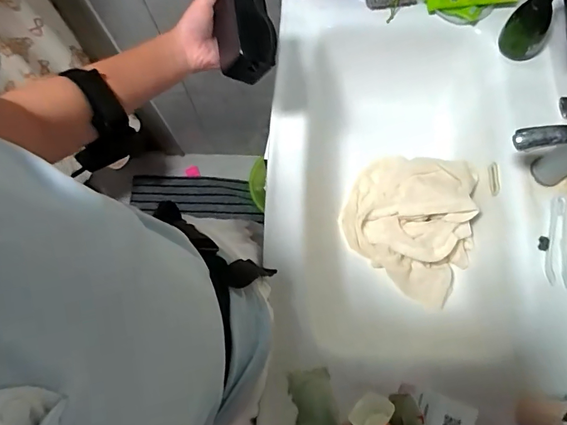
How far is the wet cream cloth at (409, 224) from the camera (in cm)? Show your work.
Endpoints: (423, 157), (423, 306)
True size ≈ 25.6 cm
Apparent size = 306 − 157 = 149 px
Focal length ≈ 410 px
Depth = focal length × true size / apparent size = 410 × 25.6 / 149 = 70.4 cm
